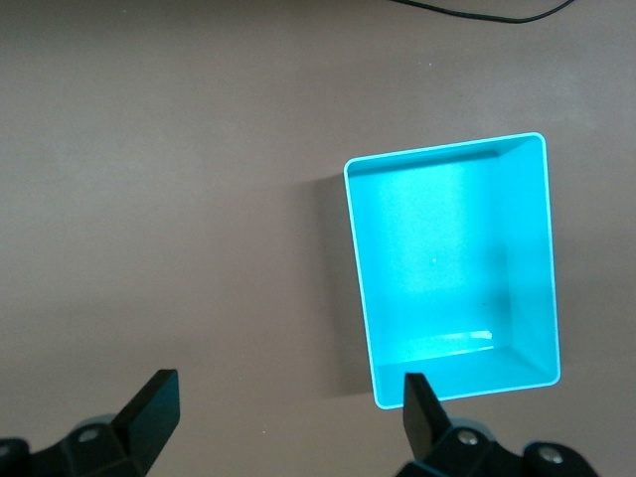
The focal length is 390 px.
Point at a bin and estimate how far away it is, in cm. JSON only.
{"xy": [447, 269], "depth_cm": 58.2}
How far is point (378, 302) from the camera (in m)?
0.586
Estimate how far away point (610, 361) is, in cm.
60.1
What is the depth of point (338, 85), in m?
0.550
